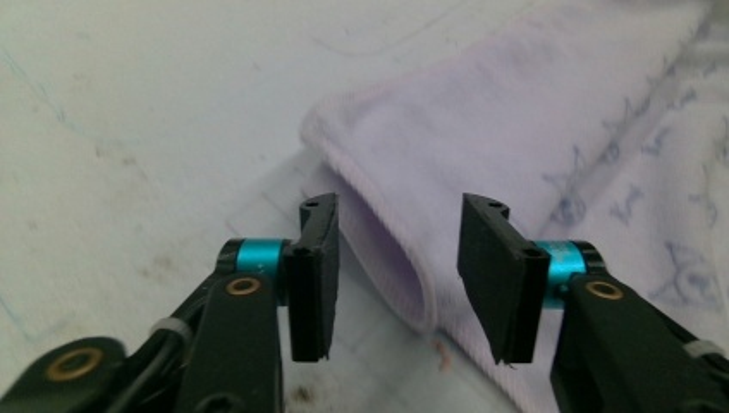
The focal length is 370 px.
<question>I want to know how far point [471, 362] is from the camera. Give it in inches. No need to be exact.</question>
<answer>5 inches</answer>
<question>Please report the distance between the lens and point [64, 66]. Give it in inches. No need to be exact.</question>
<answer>7 inches</answer>
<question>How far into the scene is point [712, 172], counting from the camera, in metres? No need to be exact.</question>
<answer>0.20 metres</answer>
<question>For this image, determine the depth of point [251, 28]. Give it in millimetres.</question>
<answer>222 millimetres</answer>
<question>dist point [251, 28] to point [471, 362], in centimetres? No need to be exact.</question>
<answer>21 centimetres</answer>
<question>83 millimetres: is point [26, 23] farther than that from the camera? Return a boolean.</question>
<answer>true</answer>
